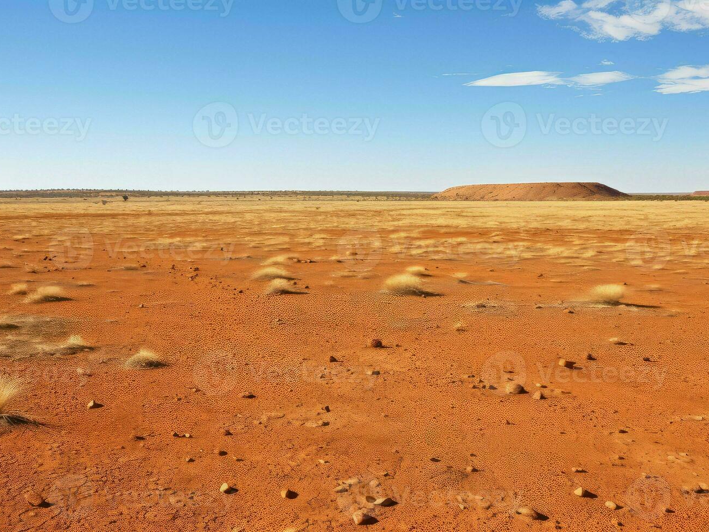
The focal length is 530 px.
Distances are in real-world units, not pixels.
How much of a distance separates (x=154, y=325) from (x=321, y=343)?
3.90m

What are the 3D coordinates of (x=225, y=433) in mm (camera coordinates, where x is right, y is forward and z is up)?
(-1580, 6405, -2044)

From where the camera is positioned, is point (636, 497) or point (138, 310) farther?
point (138, 310)

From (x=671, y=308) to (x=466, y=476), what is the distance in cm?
1083

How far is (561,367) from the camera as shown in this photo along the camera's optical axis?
30.1ft

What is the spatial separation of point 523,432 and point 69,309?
1119cm

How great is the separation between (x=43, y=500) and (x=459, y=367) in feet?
20.9

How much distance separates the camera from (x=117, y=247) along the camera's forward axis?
93.7 feet

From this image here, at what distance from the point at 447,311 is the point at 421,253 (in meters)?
13.0

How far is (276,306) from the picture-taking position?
1380cm

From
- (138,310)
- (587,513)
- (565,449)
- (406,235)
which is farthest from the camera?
(406,235)

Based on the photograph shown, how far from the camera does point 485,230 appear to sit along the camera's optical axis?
41936mm

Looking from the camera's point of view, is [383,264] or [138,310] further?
[383,264]

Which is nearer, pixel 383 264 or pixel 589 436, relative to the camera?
pixel 589 436

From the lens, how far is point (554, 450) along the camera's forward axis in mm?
6179

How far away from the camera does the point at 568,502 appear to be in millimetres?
5142

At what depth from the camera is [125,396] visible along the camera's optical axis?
7489 mm

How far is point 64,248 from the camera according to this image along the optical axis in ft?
89.2

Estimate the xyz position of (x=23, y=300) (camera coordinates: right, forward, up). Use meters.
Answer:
(-8.85, 13.76, -0.92)

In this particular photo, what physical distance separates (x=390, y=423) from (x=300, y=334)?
4.71 m

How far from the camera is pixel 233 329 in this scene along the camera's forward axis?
11.5m

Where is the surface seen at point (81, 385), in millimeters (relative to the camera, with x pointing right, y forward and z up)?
(-4129, 7811, -1806)

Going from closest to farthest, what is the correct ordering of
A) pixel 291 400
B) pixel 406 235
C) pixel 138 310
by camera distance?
pixel 291 400, pixel 138 310, pixel 406 235
